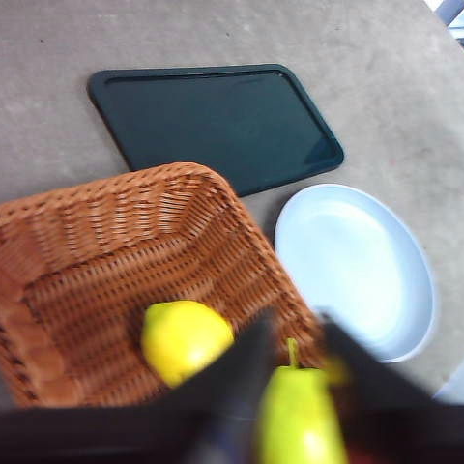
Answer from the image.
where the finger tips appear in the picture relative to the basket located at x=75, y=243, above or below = below
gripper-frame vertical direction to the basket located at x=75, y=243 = down
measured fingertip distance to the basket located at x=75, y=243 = 25 centimeters
